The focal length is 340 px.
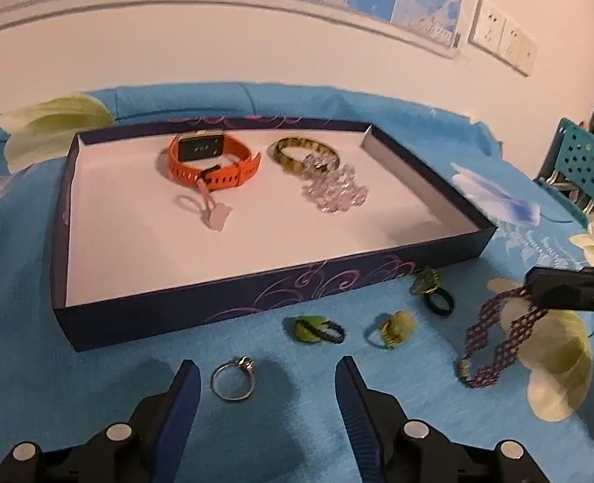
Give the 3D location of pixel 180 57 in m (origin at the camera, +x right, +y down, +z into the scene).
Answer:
(-0.115, -0.195, 0.300)

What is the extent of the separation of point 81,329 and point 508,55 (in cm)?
74.4

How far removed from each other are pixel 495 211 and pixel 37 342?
0.42 meters

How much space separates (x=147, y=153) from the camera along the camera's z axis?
0.841 ft

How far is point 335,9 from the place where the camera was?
335 mm

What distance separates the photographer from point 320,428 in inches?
4.93

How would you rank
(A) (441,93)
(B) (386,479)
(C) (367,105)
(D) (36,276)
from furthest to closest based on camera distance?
(A) (441,93) > (C) (367,105) > (D) (36,276) > (B) (386,479)

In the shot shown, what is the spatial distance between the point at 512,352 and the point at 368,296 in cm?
9.4

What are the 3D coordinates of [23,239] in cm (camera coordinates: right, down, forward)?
(-17.2, -0.7, 16.3)

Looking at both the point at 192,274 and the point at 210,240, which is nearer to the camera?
the point at 192,274

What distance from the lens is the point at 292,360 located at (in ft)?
0.49

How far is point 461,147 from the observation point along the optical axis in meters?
0.52

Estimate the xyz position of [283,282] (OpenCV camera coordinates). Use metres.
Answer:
(-0.006, 0.019, 0.157)

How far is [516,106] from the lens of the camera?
1.968 feet

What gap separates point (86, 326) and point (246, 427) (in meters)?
0.08

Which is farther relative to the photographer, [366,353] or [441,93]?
[441,93]

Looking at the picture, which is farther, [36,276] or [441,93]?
[441,93]

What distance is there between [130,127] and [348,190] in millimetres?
187

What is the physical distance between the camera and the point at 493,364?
165 mm

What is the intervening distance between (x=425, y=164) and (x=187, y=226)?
0.22m

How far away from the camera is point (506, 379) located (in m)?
0.16

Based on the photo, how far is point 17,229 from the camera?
0.17 metres

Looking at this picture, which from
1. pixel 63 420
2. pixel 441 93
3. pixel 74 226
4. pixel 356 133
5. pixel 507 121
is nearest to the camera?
pixel 63 420
